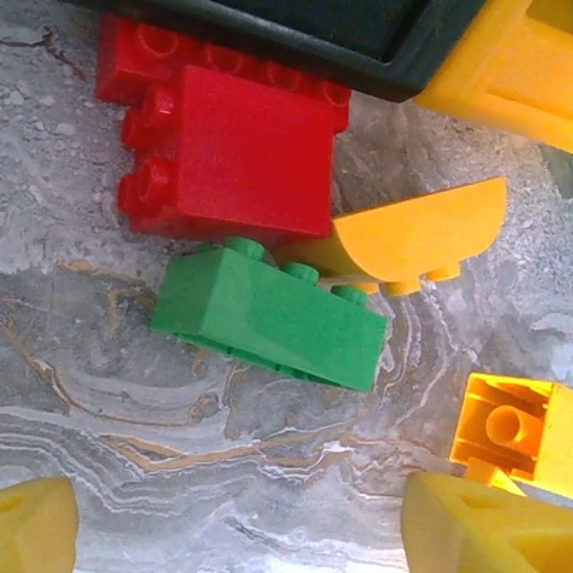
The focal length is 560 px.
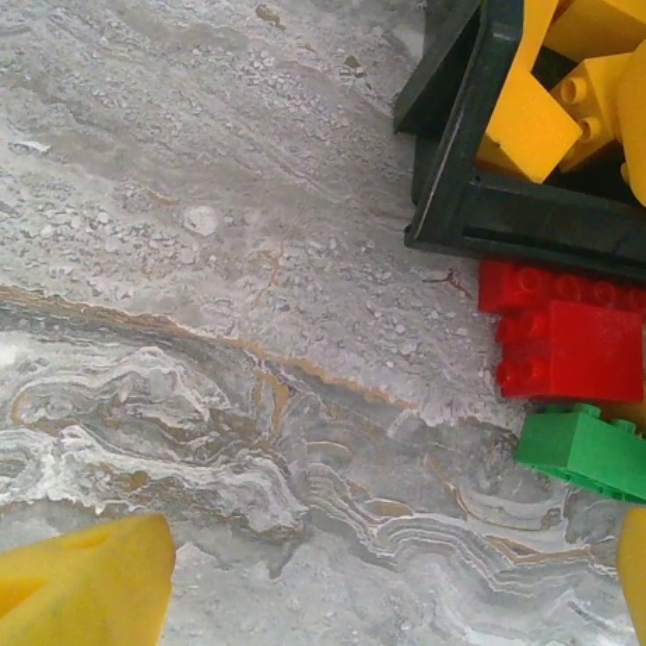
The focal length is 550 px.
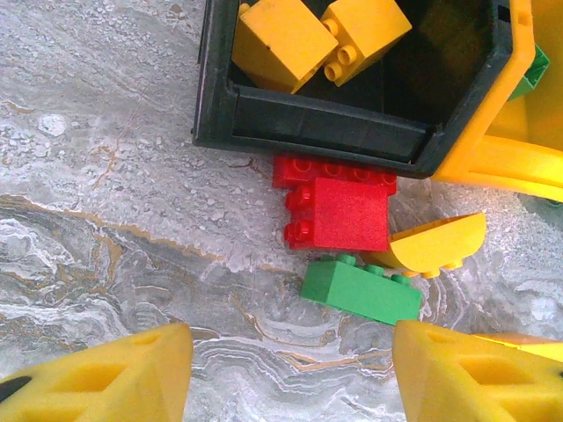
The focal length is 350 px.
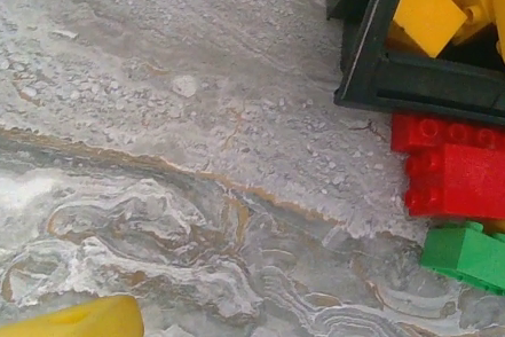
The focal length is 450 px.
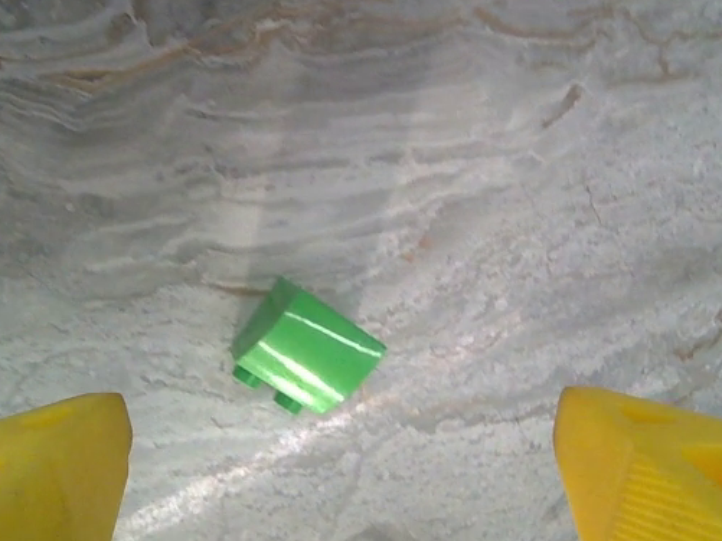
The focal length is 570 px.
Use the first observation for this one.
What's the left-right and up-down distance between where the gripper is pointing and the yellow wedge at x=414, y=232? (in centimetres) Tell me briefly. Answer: 5 centimeters right and 3 centimeters up should do it.
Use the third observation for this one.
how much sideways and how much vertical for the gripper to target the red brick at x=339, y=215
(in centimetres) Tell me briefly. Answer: 2 centimeters right and 0 centimeters up should do it.
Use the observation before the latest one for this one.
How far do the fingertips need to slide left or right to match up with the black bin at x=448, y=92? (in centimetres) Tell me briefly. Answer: It's 6 centimeters right.
